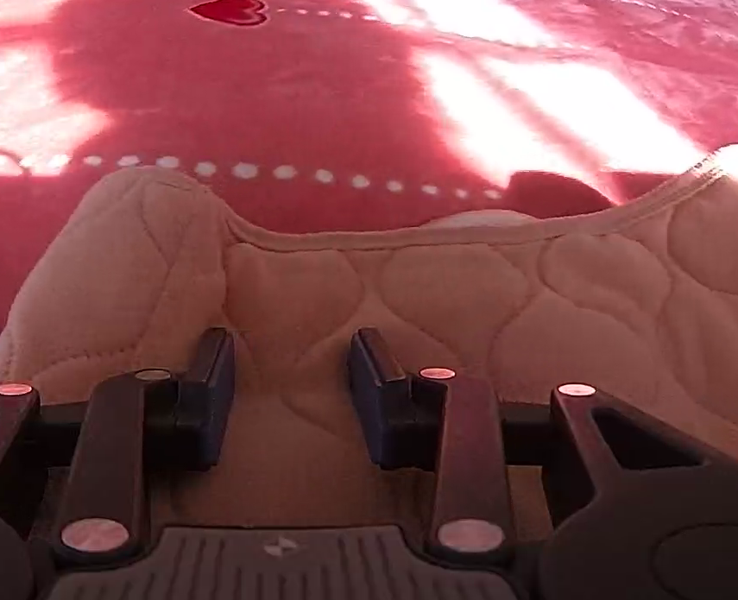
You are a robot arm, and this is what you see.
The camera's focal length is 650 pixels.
| more distant: the surface at [364, 311] or the surface at [441, 52] | surface at [441, 52] |
| the surface at [52, 40] distance from lens (m) | 0.33 |
| the surface at [172, 272] to the surface at [339, 15] dist (m) | 0.32 |
| far object the surface at [269, 141] vs the surface at [339, 15] | surface at [339, 15] |
| farther target (the surface at [172, 272], the surface at [158, 395]) | surface at [172, 272] |
| Euclidean distance the surface at [52, 40] to the surface at [158, 395] (m) | 0.33 |
